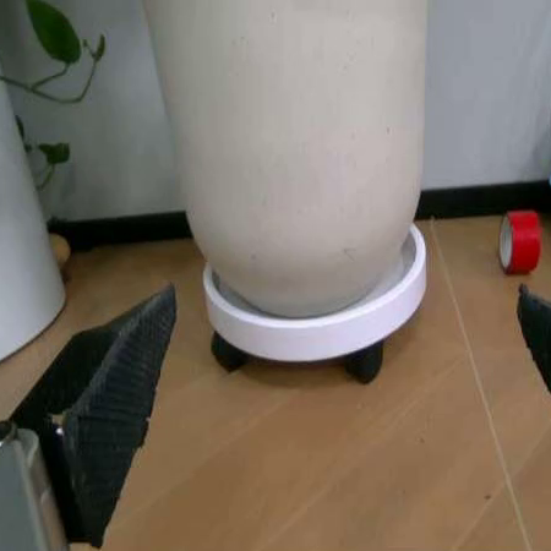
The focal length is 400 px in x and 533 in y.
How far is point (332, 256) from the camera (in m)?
0.521
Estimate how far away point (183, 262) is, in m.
1.023
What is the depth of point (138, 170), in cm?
109.4
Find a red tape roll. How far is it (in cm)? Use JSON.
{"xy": [518, 243], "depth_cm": 74.7}
